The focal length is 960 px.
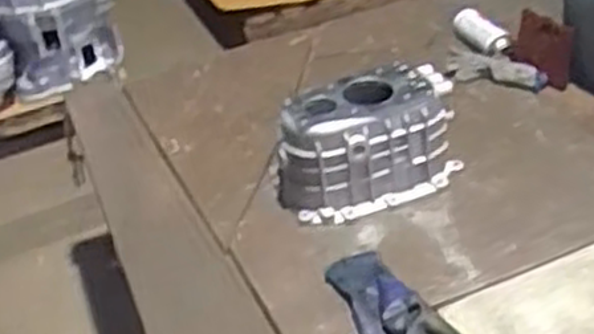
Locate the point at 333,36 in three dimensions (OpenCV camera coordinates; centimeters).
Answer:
(7.7, -27.6, 201.0)

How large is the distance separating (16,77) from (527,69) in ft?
5.01

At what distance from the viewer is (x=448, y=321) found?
1.29 metres

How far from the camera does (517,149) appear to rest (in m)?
1.62

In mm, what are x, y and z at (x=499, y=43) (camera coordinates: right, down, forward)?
(393, -240, 1839)

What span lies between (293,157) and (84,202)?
1113 mm

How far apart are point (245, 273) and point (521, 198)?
1.441 ft

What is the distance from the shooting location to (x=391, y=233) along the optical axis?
144.4cm

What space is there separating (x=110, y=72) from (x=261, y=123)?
1.01m

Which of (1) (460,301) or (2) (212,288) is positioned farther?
(2) (212,288)

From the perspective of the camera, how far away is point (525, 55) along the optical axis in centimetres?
182.5

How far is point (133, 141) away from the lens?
5.850 feet

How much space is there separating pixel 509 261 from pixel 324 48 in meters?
0.77

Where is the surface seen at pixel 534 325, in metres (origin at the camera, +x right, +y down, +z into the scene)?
(0.311, 0.206, 1.262)

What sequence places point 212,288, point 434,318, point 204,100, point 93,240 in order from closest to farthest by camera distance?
point 434,318
point 212,288
point 204,100
point 93,240

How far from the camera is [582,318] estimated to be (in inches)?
49.73

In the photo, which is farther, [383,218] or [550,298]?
[383,218]

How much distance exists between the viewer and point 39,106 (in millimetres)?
2669

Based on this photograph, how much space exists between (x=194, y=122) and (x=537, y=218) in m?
0.68

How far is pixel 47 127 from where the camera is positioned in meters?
2.69

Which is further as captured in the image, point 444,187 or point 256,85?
point 256,85

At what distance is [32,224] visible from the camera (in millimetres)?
2470

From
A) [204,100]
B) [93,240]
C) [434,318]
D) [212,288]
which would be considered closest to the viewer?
[434,318]
